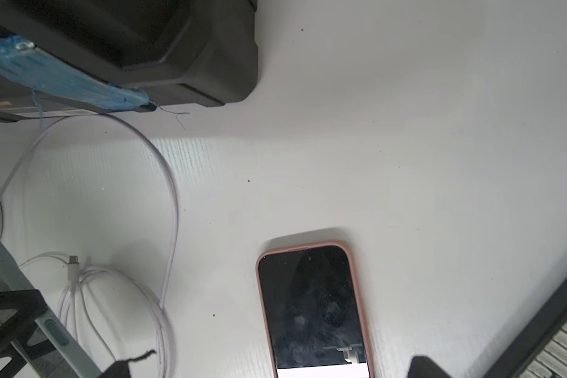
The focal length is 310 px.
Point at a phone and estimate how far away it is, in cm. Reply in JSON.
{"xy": [310, 297], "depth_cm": 22.6}
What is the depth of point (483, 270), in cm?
19.7
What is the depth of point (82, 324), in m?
0.32
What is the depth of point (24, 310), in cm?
21.5
